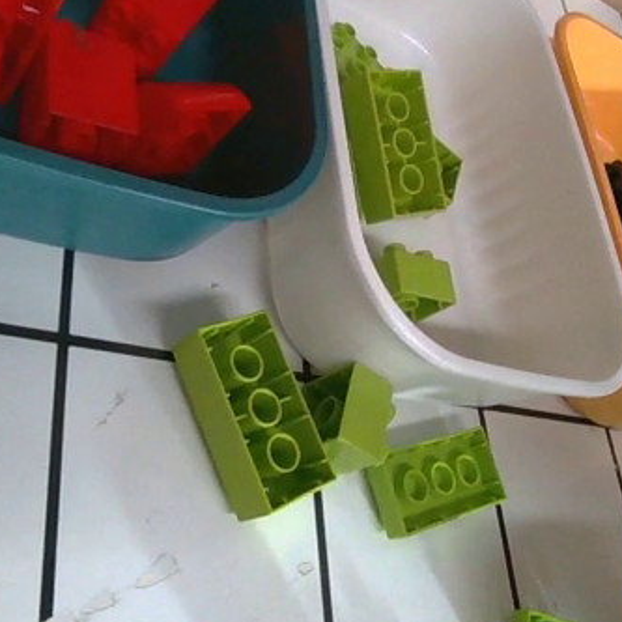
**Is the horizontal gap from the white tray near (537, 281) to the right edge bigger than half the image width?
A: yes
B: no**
B

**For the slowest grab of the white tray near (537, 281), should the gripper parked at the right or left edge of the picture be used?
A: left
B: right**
A

